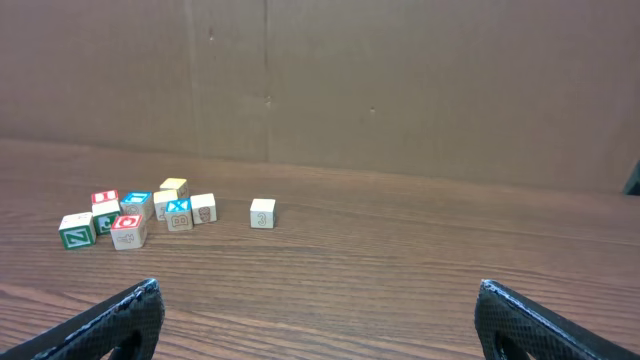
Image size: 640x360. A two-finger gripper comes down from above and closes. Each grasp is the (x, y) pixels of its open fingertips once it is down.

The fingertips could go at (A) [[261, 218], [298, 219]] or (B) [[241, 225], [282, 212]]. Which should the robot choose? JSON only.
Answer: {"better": "B", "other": "finger_hits_object"}

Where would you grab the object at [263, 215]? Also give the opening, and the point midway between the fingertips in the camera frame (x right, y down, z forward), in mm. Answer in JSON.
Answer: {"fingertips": [[244, 219], [282, 221]], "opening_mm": 51, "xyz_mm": [-74, 57, 446]}

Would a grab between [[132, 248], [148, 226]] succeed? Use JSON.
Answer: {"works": true}

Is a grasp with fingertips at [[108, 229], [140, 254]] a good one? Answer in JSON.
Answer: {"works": false, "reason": "blocked"}

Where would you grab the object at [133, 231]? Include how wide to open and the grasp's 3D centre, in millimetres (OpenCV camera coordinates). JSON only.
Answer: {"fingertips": [[108, 239], [154, 236]], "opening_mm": 52, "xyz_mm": [-230, 73, 399]}

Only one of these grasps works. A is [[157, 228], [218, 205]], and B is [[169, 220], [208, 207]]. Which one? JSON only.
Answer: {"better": "A", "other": "finger_hits_object"}

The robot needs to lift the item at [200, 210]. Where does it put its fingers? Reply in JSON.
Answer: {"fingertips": [[151, 221], [218, 208]]}

